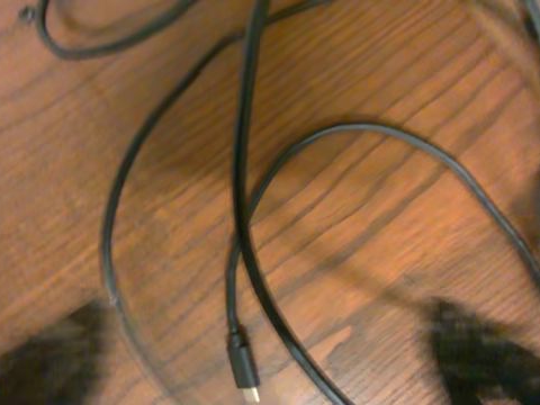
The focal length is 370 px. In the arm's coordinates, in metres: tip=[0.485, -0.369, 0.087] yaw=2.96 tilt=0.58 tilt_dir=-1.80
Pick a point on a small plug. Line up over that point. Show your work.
Small plug: pixel (239, 344)
Spot straight below the gripper: (251, 296)
Offset right in the image ≈ -0.006 m
Offset up in the image ≈ -0.022 m
Image right, in the arm's axes = (cos(yaw), sin(yaw)) = (cos(2.96), sin(2.96)) = (-0.984, 0.181)
Image up, in the arm's axes = (-sin(yaw), cos(yaw)) = (-0.181, -0.984)
Move = offset right × image right + offset up × image up = -0.006 × (-0.984, 0.181) + (-0.022) × (-0.181, -0.984) = (0.010, 0.021) m
Goal = tip + move = (0.485, -0.369) + (0.010, 0.021) = (0.495, -0.348) m
Length of the move = √(0.010² + 0.021²) = 0.023 m
Already lined up (within 0.02 m)? 0.023 ≥ 0.02, so no
